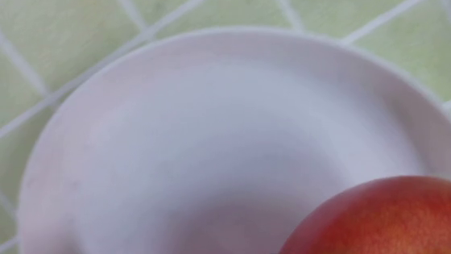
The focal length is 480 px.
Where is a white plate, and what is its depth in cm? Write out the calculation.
Position in the image: (187, 158)
Edge pixels: (20, 247), (406, 80)
Apparent size = sqrt((406 - 20)^2 + (247 - 80)^2) = 421 px
Real size: about 16.5 cm
Depth = focal length * real size / apparent size = 480 * 16.5 / 421 = 18.8 cm
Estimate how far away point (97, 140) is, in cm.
19.2
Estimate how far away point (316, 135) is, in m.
0.189
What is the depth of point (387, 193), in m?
0.110
